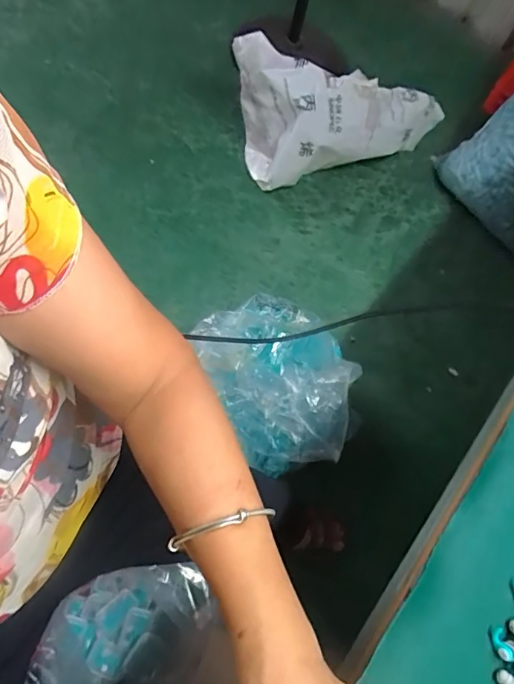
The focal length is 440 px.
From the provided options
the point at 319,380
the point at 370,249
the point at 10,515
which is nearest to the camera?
the point at 10,515

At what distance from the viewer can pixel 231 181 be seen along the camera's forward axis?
131.6cm

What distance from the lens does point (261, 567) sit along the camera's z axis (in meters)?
0.25

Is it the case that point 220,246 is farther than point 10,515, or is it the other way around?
point 220,246

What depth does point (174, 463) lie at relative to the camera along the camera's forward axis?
0.28 meters

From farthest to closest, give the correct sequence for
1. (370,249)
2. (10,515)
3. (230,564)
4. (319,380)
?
(370,249), (319,380), (10,515), (230,564)

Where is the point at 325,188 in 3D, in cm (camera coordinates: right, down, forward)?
(21.1, -47.1, 135.6)

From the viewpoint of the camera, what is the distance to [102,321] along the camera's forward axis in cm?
25.1

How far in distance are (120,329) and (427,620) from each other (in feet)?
0.92

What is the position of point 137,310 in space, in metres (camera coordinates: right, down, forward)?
(-0.076, -0.020, 0.283)

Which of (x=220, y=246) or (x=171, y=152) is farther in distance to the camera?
(x=171, y=152)

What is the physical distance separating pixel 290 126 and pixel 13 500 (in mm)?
1168

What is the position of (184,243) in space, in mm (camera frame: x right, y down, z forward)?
(-205, -279, 1250)

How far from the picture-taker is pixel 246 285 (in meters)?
1.20

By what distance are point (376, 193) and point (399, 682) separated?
1270mm

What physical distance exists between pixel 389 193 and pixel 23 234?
1.31 metres

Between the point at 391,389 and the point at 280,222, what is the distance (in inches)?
22.63

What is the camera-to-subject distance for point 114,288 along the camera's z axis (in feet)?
0.86

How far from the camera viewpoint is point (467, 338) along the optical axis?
3.938 ft

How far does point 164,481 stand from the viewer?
0.918ft

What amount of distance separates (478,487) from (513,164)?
1.11m

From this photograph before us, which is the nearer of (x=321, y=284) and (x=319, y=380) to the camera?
(x=319, y=380)

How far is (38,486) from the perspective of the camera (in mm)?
336
